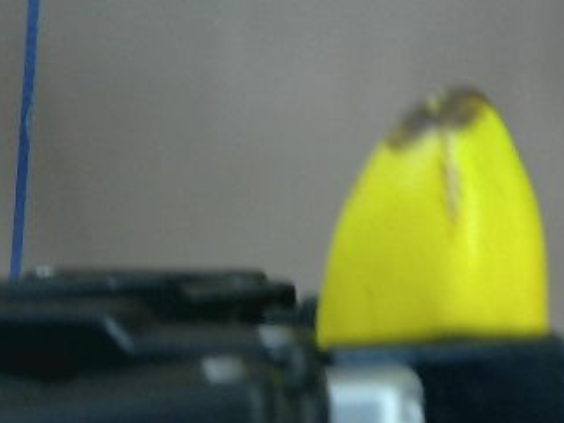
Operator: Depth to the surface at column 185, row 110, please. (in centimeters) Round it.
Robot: Depth: 45 centimeters.
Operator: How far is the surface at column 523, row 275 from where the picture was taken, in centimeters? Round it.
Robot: I'd estimate 11 centimeters.
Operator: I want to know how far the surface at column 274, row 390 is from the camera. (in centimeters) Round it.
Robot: About 9 centimeters.
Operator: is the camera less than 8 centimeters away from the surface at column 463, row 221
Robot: no
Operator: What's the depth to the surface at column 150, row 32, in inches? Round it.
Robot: It's roughly 18 inches from the lens.
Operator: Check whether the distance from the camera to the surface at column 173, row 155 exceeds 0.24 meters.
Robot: yes
